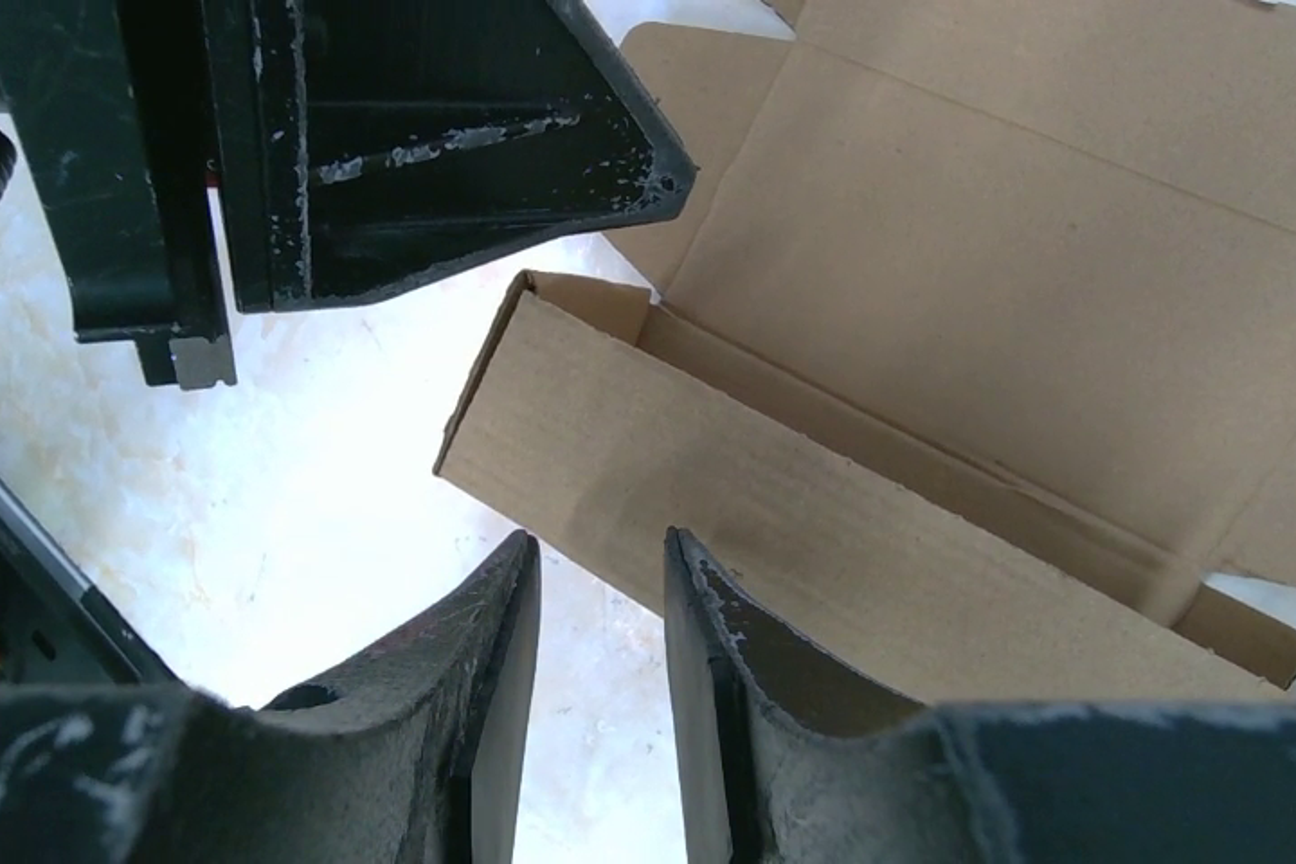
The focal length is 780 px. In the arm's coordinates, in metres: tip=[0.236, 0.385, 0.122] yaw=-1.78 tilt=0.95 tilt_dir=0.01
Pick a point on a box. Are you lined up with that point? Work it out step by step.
Box: at (989, 391)
Going straight down, the gripper lands at: (622, 538)
Offset right in the image ≈ 0.086 m
Offset up in the image ≈ 0.039 m
Image right, in the arm's axes = (cos(yaw), sin(yaw)) = (cos(-1.78), sin(-1.78)) = (-0.208, -0.978)
Image up, in the arm's axes = (-sin(yaw), cos(yaw)) = (0.978, -0.208)
Move = offset right * image right + offset up * image up = 0.086 * (-0.208, -0.978) + 0.039 * (0.978, -0.208) = (0.020, -0.092) m
New position = tip + move = (0.236, 0.385) + (0.020, -0.092) = (0.256, 0.293) m
Length of the move = sqrt(0.020^2 + (-0.092)^2) = 0.094 m
Lined up (within 0.02 m)? 0.094 >= 0.02, so no
